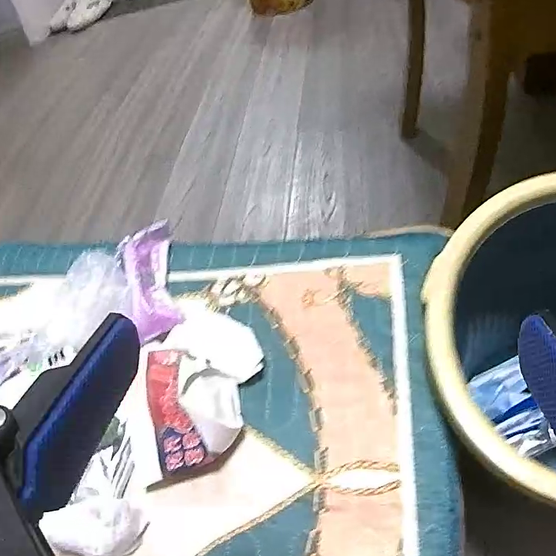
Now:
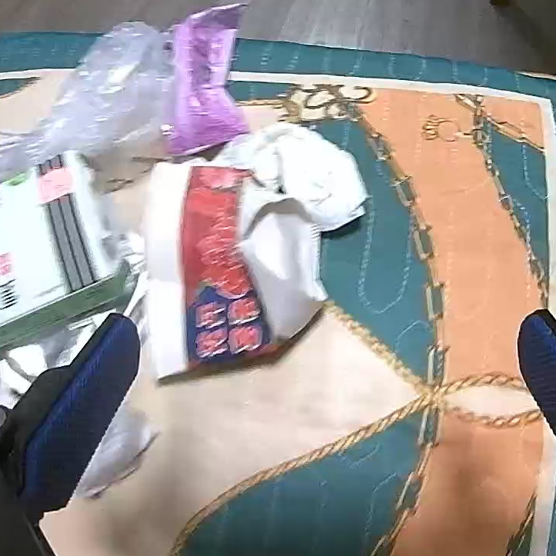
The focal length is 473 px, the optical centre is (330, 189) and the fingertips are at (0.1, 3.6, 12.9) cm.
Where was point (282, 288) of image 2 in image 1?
[210, 423]
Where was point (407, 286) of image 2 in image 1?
[297, 411]
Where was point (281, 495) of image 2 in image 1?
[231, 552]
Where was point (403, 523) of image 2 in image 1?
out of view
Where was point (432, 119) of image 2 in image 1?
[308, 291]
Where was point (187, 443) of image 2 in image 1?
[168, 526]
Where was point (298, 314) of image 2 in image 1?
[224, 438]
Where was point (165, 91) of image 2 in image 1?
[124, 298]
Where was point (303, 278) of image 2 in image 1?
[224, 416]
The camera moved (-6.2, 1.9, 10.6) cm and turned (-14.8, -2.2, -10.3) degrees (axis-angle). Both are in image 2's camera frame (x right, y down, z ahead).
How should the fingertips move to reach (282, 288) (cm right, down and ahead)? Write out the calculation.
In image 1: (210, 423)
Lens distortion: too large to triangulate
Estimated depth ≈ 16.9 cm
Right of the camera = (x − centre x) × depth ÷ focal length = (282 − 330) × 16.9 ÷ 473 = -1.7 cm
Down from the camera = (y − centre y) × depth ÷ focal length = (288 − 189) × 16.9 ÷ 473 = 3.5 cm
Offset = (right, down, depth) − fingertips = (-1.7, 3.5, 16.9) − (0.1, 3.6, 12.9) = (-1.8, -0.1, 4.0) cm
Between the fingers? no
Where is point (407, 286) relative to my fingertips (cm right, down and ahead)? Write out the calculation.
In image 1: (297, 411)
Lens distortion: too large to triangulate
Estimated depth ≈ 19.9 cm
Right of the camera = (x − centre x) × depth ÷ focal length = (407 − 330) × 19.9 ÷ 473 = 3.2 cm
Down from the camera = (y − centre y) × depth ÷ focal length = (286 − 189) × 19.9 ÷ 473 = 4.1 cm
Offset = (right, down, depth) − fingertips = (3.2, 4.1, 19.9) − (0.1, 3.6, 12.9) = (3.1, 0.5, 7.0) cm
Between the fingers? no
